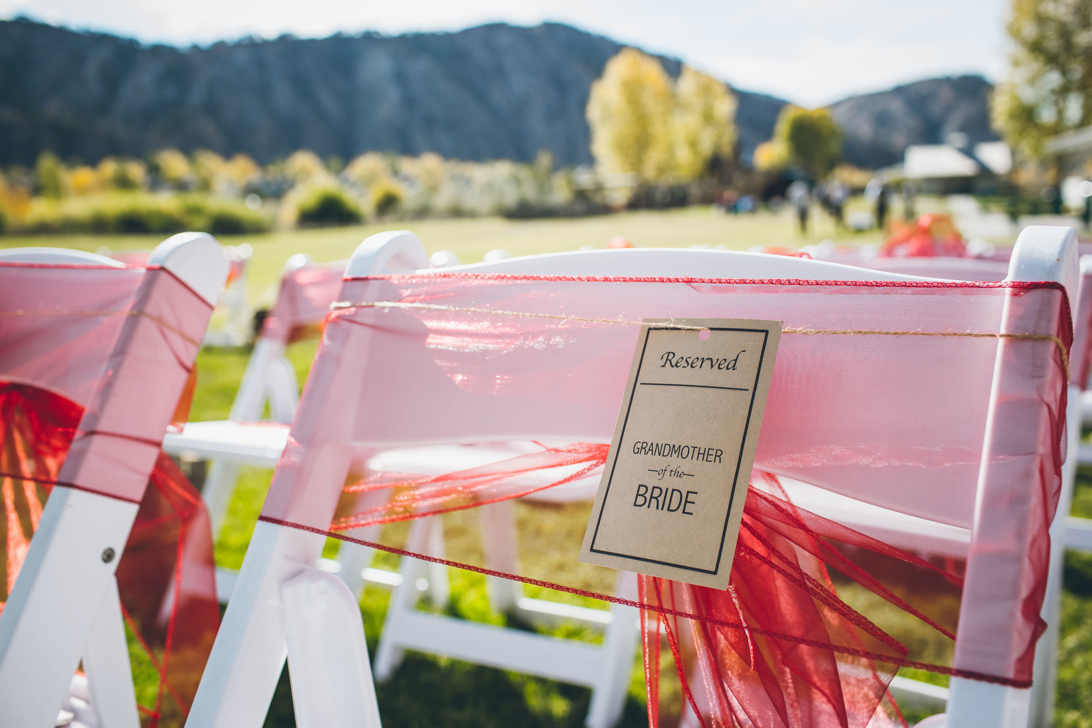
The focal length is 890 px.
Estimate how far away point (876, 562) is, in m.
0.498
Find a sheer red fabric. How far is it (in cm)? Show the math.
Location: (819, 448)
Endpoints: (300, 404), (1048, 514)
Apparent size = √((1048 − 300)² + (514 − 404)²) = 756 px
Real size ≈ 43.5 cm
Distance = focal length × real size / apparent size = 890 × 43.5 / 756 = 51.2 cm
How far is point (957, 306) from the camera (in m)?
0.483
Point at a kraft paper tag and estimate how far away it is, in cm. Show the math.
Location: (682, 449)
Endpoints: (647, 574), (724, 318)
Apparent size = √((724 − 647)² + (574 − 318)²) = 267 px
Real size ≈ 15.1 cm
Distance = focal length × real size / apparent size = 890 × 15.1 / 267 = 50.3 cm
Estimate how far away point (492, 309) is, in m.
0.607
